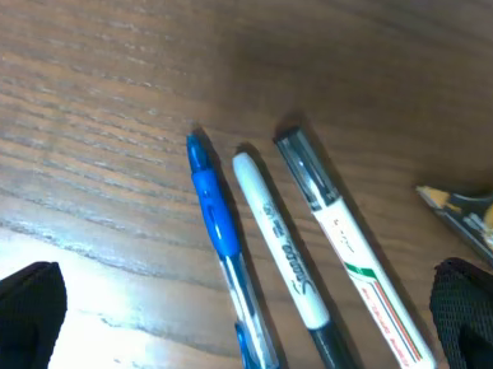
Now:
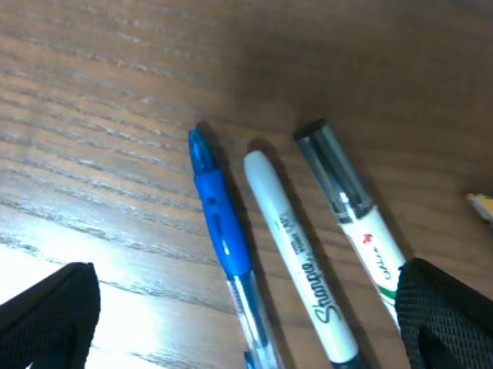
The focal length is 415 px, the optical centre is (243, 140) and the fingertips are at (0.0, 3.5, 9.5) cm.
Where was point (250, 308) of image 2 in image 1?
[239, 284]
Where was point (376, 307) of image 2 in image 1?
[345, 282]
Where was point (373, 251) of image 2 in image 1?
[340, 233]
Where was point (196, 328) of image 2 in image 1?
[194, 304]
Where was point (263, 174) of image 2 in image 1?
[248, 173]
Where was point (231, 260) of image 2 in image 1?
[223, 243]
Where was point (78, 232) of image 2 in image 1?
[93, 223]
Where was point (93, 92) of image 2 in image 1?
[106, 105]
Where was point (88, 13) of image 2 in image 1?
[102, 40]
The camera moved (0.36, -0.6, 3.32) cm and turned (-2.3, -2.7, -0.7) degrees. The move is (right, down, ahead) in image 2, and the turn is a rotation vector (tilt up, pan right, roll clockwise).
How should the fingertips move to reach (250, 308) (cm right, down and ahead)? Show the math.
In image 1: (239, 284)
Lens distortion: small
Corrected for the turn = (239, 284) rotated by (2.3, 2.7, 0.7) degrees = (257, 266)
Shift in y = 266 − 308 = -42 px
Pixels from centre = 266 − 140 = 126 px
Depth = (focal length × move down − pixels from centre × move ahead) / shift = (415 × (-0.6) − 126 × 3.32) / (-42) = (-249 − 418.32) / (-42) = -667.32 / (-42) = 15.9 cm
Right of the camera = (x − centre x) × depth / focal length = (250 − 243) × 15.9 / 415 = 0.3 cm
Down from the camera = (y − centre y) × depth / focal length = (308 − 140) × 15.9 / 415 = 6.4 cm
Offset = (right, down, depth) − fingertips = (0.3, 6.4, 15.9) − (0.0, 3.5, 9.5) = (0.3, 2.9, 6.4) cm
Between the fingers? no
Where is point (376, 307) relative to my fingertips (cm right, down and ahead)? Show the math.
In image 1: (345, 282)
Lens distortion: small
Corrected for the turn = (345, 282) rotated by (2.3, 2.7, 0.7) degrees = (363, 267)
Shift in y = 267 − 307 = -40 px
Pixels from centre = 267 − 140 = 127 px
Depth = (focal length × move down − pixels from centre × move ahead) / shift = (415 × (-0.6) − 127 × 3.32) / (-40) = (-249 − 421.64) / (-40) = -670.64 / (-40) = 16.8 cm
Right of the camera = (x − centre x) × depth / focal length = (376 − 243) × 16.8 / 415 = 5.4 cm
Down from the camera = (y − centre y) × depth / focal length = (307 − 140) × 16.8 / 415 = 6.8 cm
Offset = (right, down, depth) − fingertips = (5.4, 6.8, 16.8) − (0.0, 3.5, 9.5) = (5.4, 3.3, 7.3) cm
Between the fingers? no
